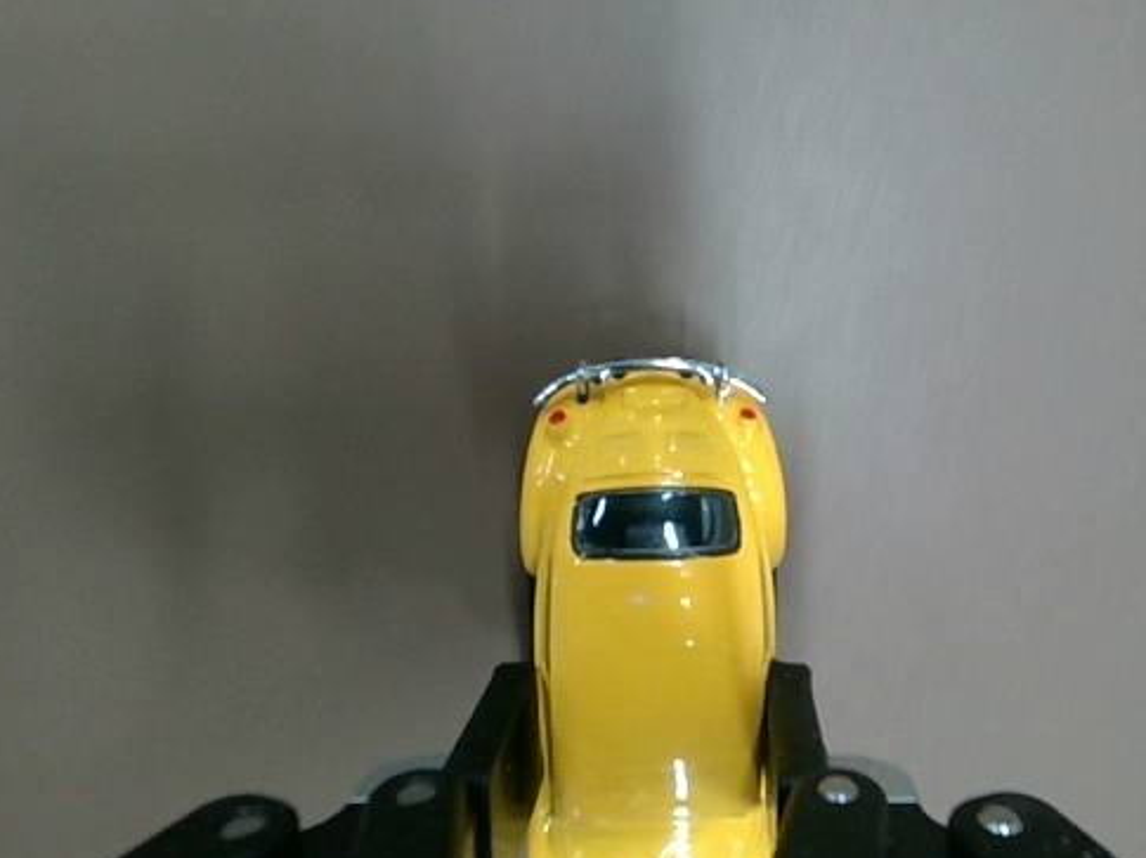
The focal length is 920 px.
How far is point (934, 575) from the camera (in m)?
0.201
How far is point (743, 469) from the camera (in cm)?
15.4
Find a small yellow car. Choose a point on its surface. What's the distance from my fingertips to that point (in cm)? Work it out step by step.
Where the fingertips would meet: pixel (649, 715), depth ≈ 16.4 cm
Small yellow car: pixel (655, 523), depth ≈ 14.3 cm
Forward = object depth − fingertip depth = 14.3 − 16.4 = -2.1 cm
Right of the fingertips ≈ 0.2 cm
Down from the fingertips ≈ -3.8 cm
Distance = √(forward² + right² + down²) = √((-2.1)² + 0.2² + (-3.8)²) = 4.3 cm
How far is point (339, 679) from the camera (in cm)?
19.4
